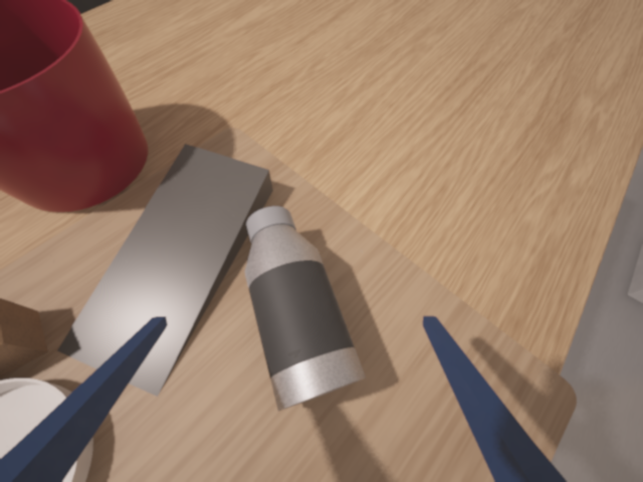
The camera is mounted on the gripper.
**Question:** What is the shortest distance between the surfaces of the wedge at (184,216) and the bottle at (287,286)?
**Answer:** 0.007 m.

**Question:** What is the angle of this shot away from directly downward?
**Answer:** 28 deg.

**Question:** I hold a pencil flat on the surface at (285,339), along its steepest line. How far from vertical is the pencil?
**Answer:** 64 deg.

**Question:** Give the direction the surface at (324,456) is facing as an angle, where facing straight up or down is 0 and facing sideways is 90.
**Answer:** 0 deg.

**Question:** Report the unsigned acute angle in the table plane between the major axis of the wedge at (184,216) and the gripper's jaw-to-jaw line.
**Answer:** 69 deg.

